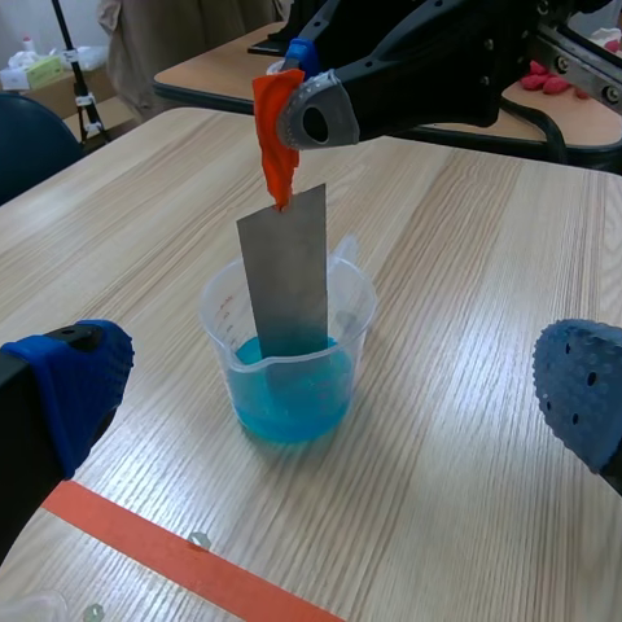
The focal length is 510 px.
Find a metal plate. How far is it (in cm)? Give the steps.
Location: (281, 242)
Endpoints: (247, 273), (326, 270)
Size in the image = √((326 - 247)² + (273 - 270)²) = 79 px
Real size ≈ 3.8 cm
Distance from the camera = focal length · real size / size in the image = 510 · 3.8 / 79 = 24.5 cm
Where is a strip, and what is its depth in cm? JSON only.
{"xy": [192, 566], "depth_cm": 25.3}
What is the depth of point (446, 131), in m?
0.625
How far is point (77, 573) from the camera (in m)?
0.253
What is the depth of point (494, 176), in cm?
54.6
